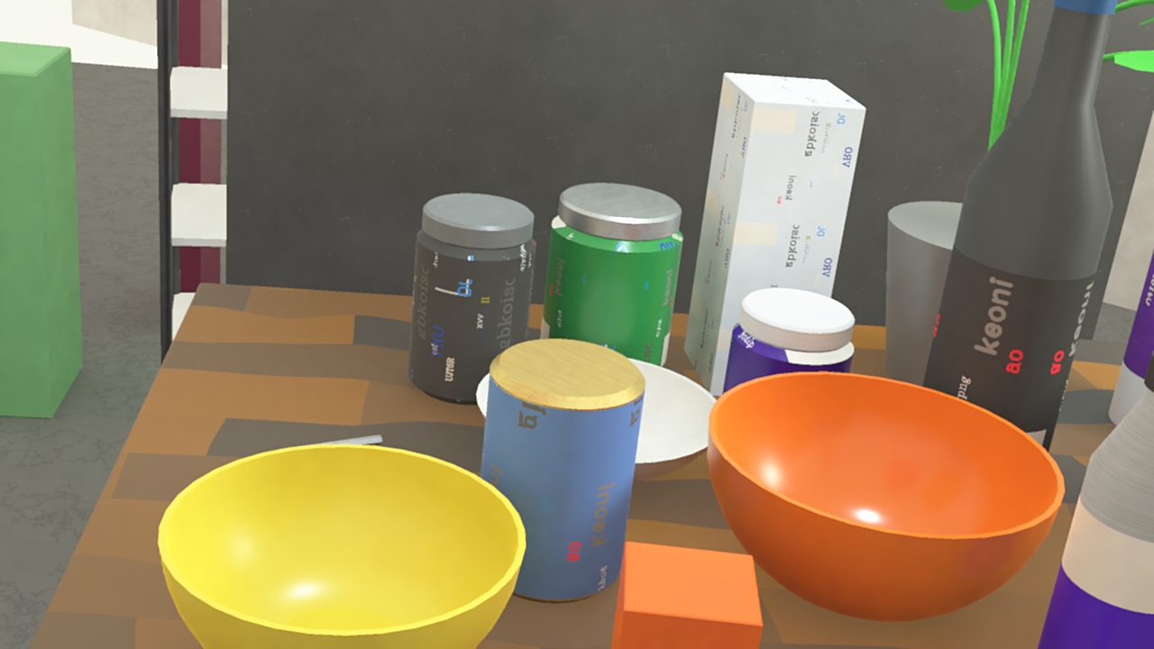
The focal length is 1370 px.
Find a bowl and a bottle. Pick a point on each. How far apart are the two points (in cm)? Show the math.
Bowl: pixel (879, 481), depth ≈ 75.6 cm
Bottle: pixel (1030, 239), depth ≈ 70.8 cm
Difference across the image ≈ 14.8 cm
Depth difference = 75.6 - 70.8 = 4.8 cm
Straight-line distance = √(difference across the image² + depth difference²) = √(14.8² + 4.8²) = 15.6 cm
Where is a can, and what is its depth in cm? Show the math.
Location: (564, 461)
Opposite edges: (548, 602), (570, 339)
Size in pixels = √((570 - 548)² + (602 - 339)²) = 264 px
Actual size ≈ 12.6 cm
Distance from the camera = focal length · actual size / size in pixels = 1370 · 12.6 / 264 = 65.4 cm
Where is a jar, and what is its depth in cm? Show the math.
Location: (613, 269)
Opposite edges: (548, 262), (676, 280)
Size in pixels = √((676 - 548)² + (280 - 262)²) = 129 px
Actual size ≈ 8.3 cm
Distance from the camera = focal length · actual size / size in pixels = 1370 · 8.3 / 129 = 88.1 cm
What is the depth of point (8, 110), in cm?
224.8
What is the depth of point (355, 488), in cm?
64.8
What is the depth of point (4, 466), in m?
2.299
